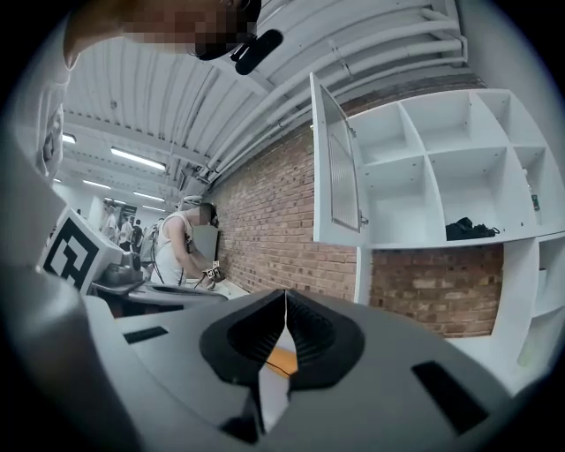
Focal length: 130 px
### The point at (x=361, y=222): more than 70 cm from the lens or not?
no

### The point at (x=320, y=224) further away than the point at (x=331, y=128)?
no

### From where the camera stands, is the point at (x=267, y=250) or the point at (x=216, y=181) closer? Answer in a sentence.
The point at (x=267, y=250) sits closer.

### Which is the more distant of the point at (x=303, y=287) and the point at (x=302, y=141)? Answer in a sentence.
That's the point at (x=302, y=141).

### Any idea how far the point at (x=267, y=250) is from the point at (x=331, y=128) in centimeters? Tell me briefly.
Estimated: 108.7 cm.

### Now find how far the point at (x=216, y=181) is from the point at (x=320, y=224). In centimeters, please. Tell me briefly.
327.7 cm

